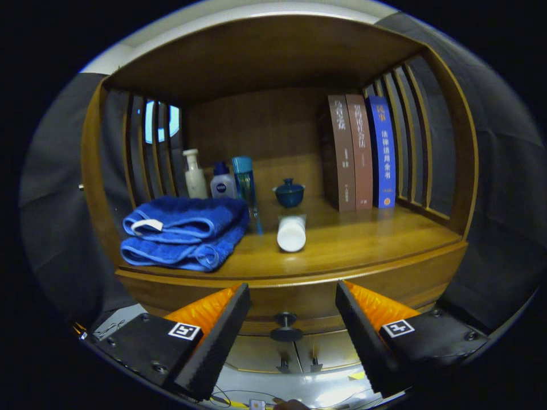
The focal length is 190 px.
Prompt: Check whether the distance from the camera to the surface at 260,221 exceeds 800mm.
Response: No.

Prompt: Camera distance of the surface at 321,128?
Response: ~402mm.

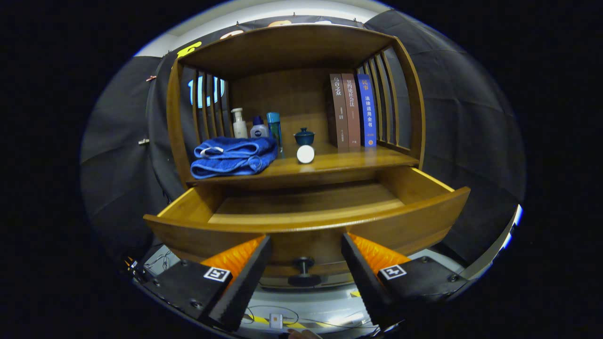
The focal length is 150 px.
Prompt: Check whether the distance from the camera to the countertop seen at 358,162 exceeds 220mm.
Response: Yes.

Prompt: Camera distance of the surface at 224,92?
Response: ~485mm.

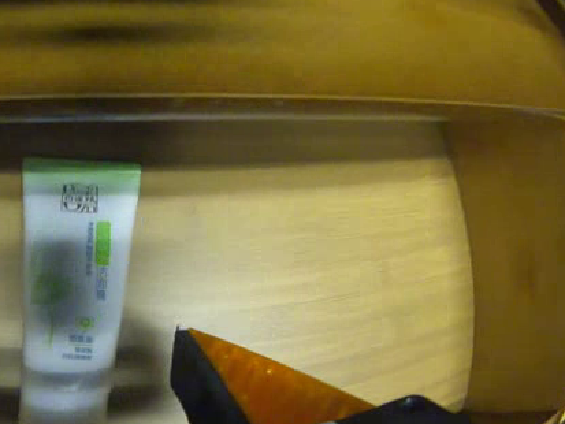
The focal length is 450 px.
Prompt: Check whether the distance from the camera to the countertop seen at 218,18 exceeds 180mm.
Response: No.

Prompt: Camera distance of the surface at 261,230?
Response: ~227mm.

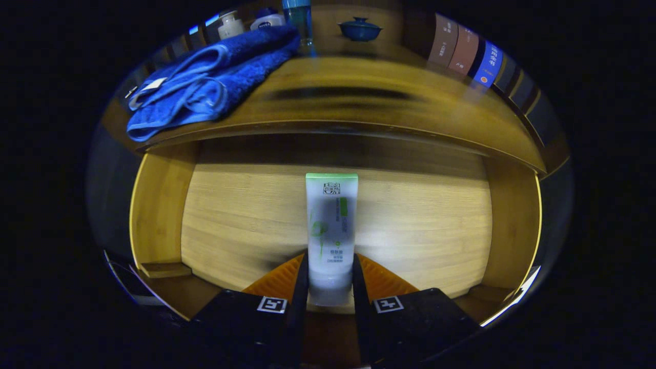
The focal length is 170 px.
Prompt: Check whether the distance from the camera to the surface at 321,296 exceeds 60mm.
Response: Yes.

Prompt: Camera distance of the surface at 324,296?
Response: ~114mm.

